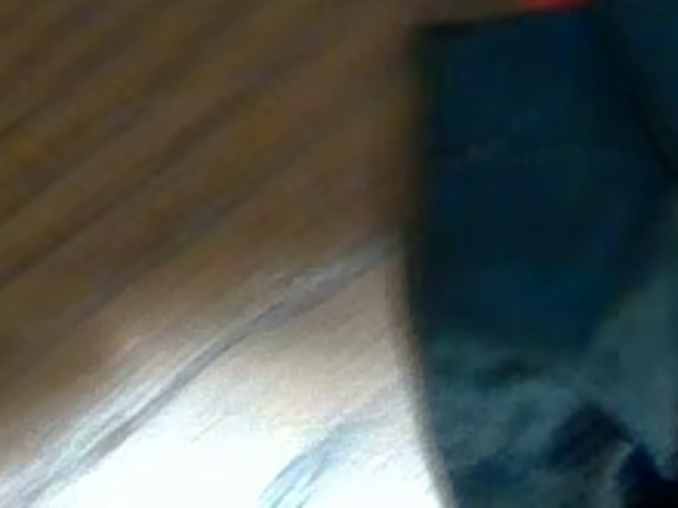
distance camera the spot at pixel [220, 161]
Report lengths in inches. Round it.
5 inches.
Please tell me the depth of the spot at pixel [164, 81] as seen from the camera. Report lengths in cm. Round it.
12 centimeters.
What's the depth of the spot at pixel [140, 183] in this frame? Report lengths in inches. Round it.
5 inches.
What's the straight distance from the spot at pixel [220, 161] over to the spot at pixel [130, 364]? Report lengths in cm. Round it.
3 centimeters.
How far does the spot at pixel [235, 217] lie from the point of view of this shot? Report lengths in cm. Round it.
13 centimeters.
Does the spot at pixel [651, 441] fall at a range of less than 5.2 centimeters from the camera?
No.
